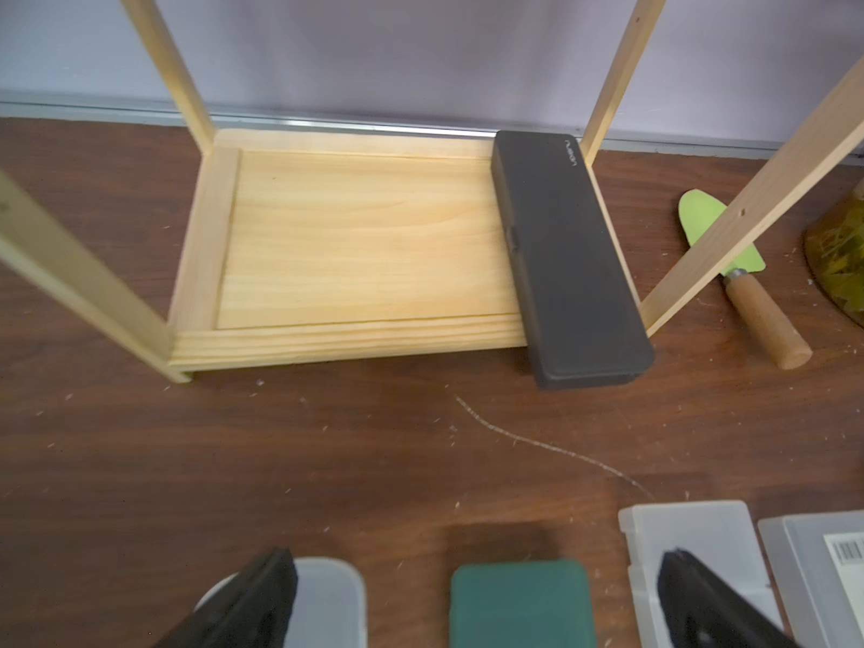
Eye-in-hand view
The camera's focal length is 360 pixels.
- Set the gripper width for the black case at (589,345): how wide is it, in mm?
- My estimate is 74 mm.
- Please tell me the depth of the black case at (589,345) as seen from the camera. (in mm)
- I'd estimate 215 mm.
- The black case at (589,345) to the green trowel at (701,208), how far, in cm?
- Looks like 23.0 cm.
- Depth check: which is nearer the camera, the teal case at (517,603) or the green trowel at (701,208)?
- Closer: the teal case
